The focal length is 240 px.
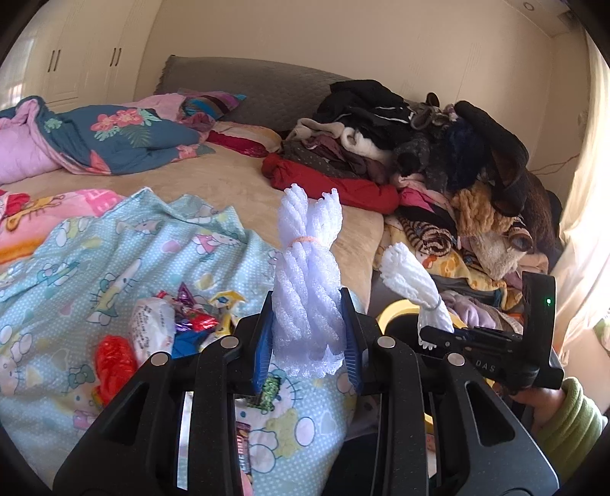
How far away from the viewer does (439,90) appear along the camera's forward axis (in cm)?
119.0

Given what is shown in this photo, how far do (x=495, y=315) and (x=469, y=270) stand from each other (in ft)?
0.748

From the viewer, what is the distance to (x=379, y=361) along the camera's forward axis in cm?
7.0

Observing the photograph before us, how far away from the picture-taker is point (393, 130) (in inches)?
33.39

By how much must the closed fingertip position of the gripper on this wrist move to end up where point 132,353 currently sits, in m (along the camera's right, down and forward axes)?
(-0.163, 0.070, 0.028)

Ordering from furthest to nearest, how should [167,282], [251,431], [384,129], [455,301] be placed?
[384,129]
[455,301]
[167,282]
[251,431]

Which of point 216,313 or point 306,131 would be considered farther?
point 306,131

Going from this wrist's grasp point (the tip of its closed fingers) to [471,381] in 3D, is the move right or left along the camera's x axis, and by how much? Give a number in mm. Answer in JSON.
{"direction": "right", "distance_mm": 51}

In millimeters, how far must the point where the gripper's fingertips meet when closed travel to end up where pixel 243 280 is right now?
254

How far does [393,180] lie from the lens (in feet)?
2.962

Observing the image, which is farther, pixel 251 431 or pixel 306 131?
pixel 306 131

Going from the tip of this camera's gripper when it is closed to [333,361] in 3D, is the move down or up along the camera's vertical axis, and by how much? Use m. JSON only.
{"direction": "down", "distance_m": 0.021}

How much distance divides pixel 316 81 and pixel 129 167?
4.032 feet

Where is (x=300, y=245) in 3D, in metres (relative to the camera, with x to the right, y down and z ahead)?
(-0.002, 0.002, 0.130)

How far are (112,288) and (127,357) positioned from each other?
0.136 metres

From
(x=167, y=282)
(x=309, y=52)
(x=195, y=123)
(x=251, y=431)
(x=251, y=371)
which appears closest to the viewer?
(x=251, y=371)

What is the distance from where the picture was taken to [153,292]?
276 millimetres

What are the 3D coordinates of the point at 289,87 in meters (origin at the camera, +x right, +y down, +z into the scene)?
(-0.100, -1.023, 1.299)

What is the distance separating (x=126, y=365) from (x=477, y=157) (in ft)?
3.603

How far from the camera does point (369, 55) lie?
1.228 m

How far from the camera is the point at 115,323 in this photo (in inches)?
8.70

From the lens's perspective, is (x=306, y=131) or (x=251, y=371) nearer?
(x=251, y=371)

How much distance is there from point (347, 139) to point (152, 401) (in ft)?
3.358

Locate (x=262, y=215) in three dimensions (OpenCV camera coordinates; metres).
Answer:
(-0.111, -0.071, 0.609)

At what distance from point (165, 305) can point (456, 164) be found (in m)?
0.966

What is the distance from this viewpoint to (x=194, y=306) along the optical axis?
26.6 centimetres

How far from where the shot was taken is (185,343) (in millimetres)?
224
